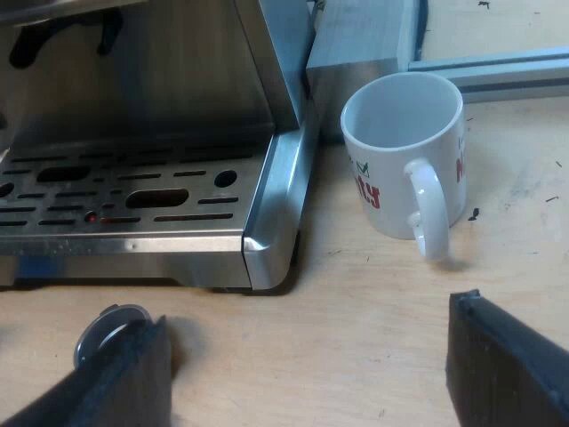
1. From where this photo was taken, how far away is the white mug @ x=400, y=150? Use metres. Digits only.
0.343
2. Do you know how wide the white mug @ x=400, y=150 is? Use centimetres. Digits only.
7.6
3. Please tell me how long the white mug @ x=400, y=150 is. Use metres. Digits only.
0.120
